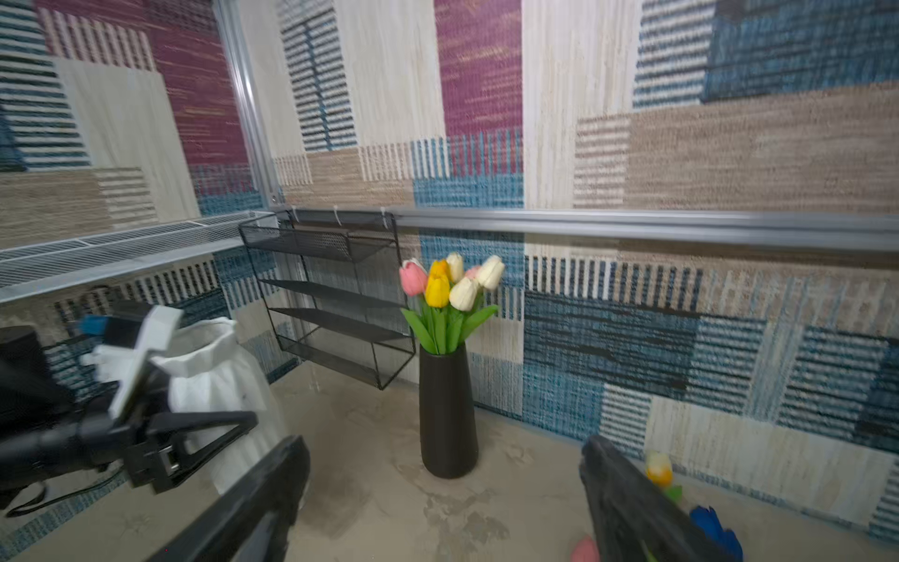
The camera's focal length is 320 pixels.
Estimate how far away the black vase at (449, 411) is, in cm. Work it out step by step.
Real span ≈ 8.5 cm
Edge pixels: (419, 414), (473, 409)
Span in pixels = √((473 - 419)² + (414 - 409)²) = 54 px
Depth = focal length × real span / span in pixels = 320 × 8.5 / 54 = 50.4 cm
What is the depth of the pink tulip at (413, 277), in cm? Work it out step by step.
Real span ≈ 4.8 cm
Edge pixels: (409, 259), (418, 294)
Span in pixels = √((418 - 409)² + (294 - 259)²) = 36 px
Depth = focal length × real span / span in pixels = 320 × 4.8 / 36 = 42.7 cm
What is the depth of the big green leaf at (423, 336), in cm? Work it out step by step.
Real span ≈ 7.4 cm
Edge pixels: (407, 309), (434, 353)
Span in pixels = √((434 - 407)² + (353 - 309)²) = 52 px
Depth = focal length × real span / span in pixels = 320 × 7.4 / 52 = 45.5 cm
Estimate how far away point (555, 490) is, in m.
0.49
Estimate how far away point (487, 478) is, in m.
0.52
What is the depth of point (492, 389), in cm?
66.5
